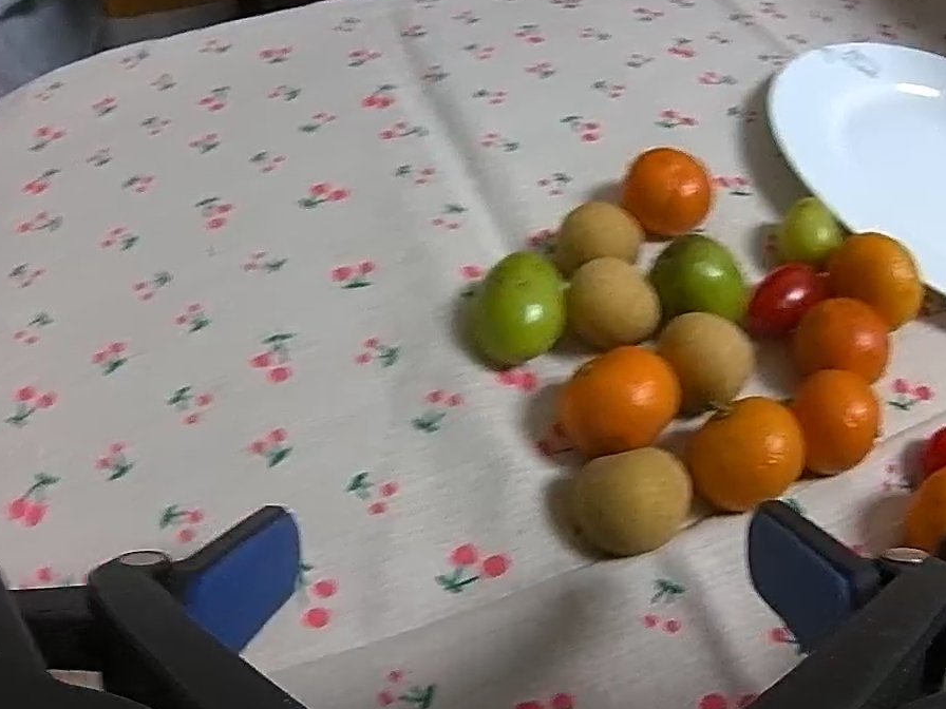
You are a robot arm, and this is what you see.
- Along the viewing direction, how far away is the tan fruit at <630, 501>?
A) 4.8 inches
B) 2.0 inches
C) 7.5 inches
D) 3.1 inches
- C) 7.5 inches
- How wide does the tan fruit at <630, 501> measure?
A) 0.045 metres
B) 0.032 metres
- B) 0.032 metres
